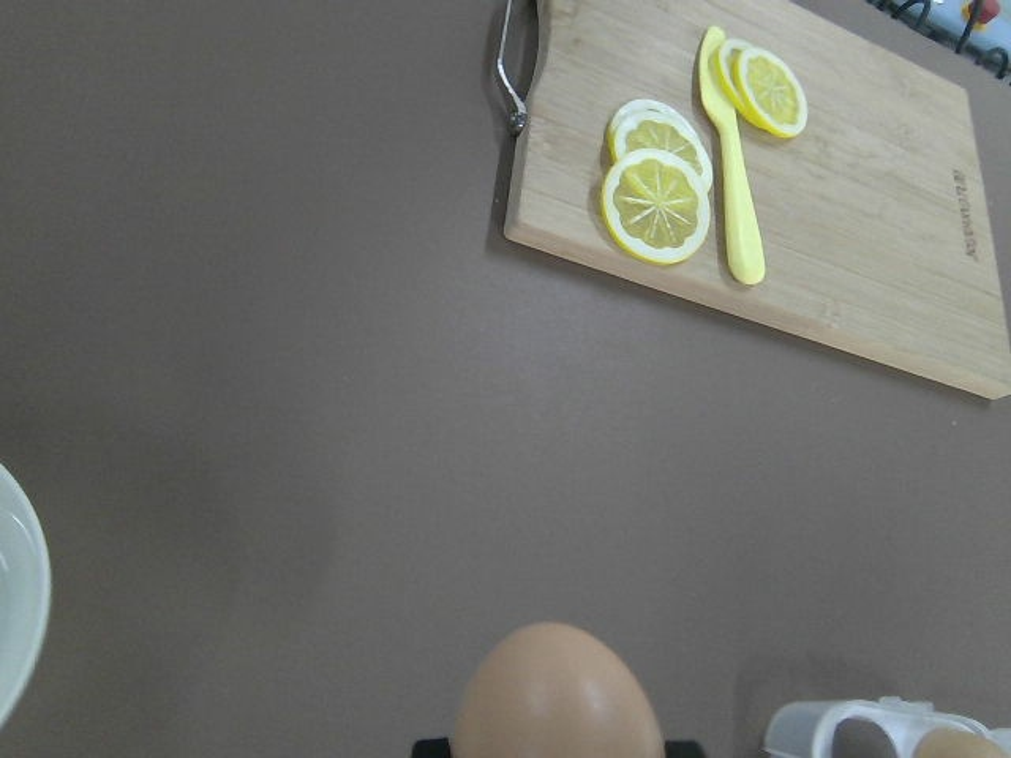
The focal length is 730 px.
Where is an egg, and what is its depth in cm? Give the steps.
Pixel: (548, 695)
Endpoints: (466, 690), (642, 690)
Span in pixels = 642 - 466 = 176 px
Actual span ≈ 4.0 cm
Depth = focal length × actual span / span in pixels = 730 × 4.0 / 176 = 16.6 cm
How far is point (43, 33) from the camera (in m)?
0.300
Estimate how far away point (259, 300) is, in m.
0.297
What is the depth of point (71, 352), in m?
0.264
